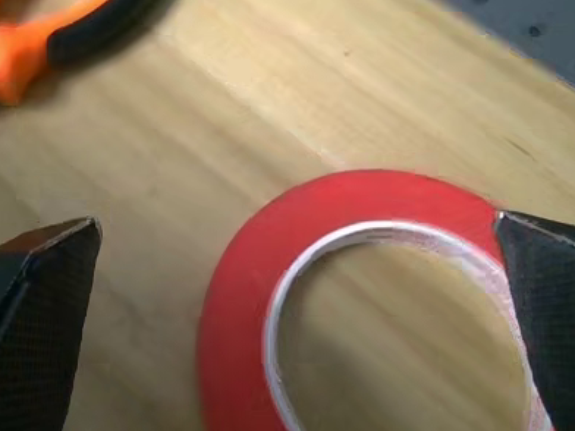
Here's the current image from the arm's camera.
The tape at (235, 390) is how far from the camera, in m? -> 0.148
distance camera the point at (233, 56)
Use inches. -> 7.9
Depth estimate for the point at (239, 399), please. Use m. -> 0.147
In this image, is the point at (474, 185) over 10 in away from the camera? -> no
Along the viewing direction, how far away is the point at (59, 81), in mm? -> 188
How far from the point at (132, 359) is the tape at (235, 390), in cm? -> 2.9
